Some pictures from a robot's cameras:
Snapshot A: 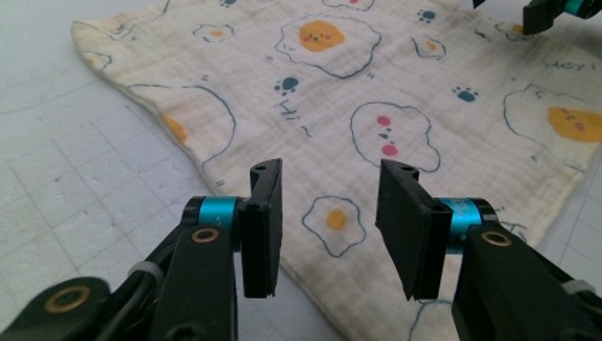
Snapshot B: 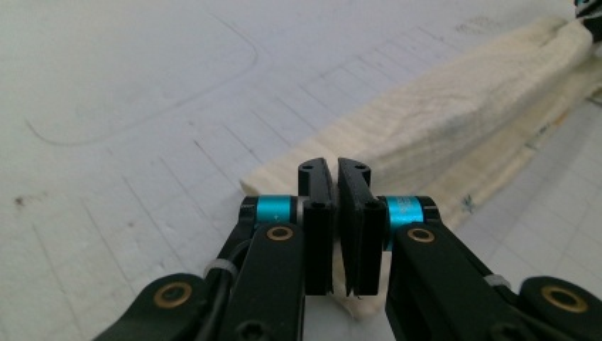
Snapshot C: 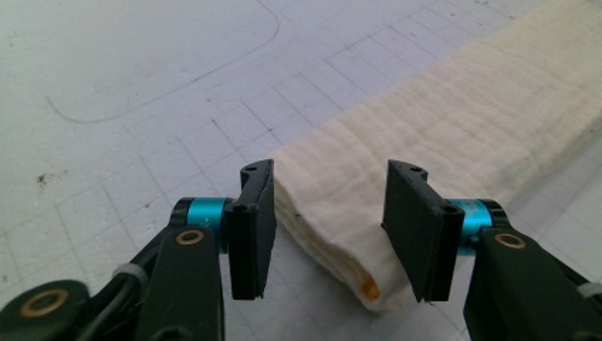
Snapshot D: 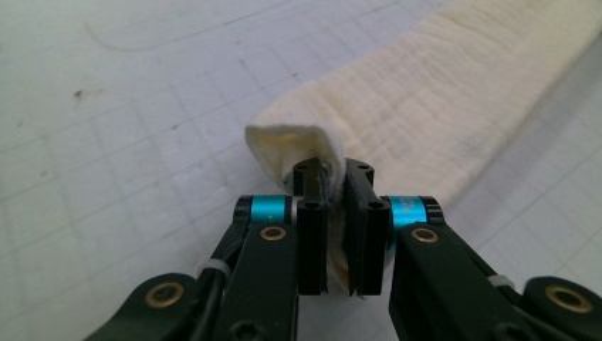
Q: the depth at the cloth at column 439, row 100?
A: about 15.5 cm
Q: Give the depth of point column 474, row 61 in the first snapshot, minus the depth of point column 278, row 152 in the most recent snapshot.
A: 12.2 cm
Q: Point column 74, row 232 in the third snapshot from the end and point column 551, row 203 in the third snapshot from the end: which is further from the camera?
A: point column 551, row 203 in the third snapshot from the end
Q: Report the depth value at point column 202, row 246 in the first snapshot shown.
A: about 6.5 cm
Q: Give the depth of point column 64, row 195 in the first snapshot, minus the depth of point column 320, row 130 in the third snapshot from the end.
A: -4.6 cm
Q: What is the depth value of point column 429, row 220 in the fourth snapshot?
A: about 7.8 cm
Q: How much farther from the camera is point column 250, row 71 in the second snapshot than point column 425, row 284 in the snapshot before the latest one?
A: 13.7 cm
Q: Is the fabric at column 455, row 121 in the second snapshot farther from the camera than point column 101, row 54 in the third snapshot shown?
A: nope
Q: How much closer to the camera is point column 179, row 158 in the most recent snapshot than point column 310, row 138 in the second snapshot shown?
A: 4.1 cm
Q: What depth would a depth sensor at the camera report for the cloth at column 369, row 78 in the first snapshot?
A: about 20.8 cm
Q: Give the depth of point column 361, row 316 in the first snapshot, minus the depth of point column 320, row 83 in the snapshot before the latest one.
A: -6.1 cm
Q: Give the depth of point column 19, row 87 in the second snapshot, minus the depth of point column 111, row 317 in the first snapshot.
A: 12.8 cm
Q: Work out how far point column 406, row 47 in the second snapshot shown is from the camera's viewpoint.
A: about 24.9 cm
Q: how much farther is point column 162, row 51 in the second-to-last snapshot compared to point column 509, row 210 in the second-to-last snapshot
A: about 4.9 cm
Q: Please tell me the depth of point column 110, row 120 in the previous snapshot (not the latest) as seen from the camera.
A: about 15.9 cm
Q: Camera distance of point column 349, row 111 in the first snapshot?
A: about 18.6 cm
